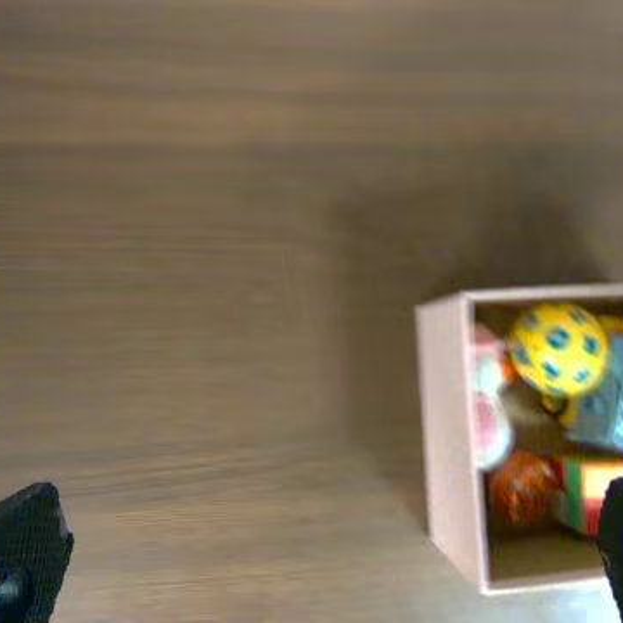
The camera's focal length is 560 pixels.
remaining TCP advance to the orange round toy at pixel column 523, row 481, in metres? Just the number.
0.265
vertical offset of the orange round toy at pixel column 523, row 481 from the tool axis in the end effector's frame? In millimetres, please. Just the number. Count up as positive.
-239
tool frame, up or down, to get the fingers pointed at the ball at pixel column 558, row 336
down
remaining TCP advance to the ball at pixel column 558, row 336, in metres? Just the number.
0.262
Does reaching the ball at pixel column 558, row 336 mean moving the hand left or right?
right
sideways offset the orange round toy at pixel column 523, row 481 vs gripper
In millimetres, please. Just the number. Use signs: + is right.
143
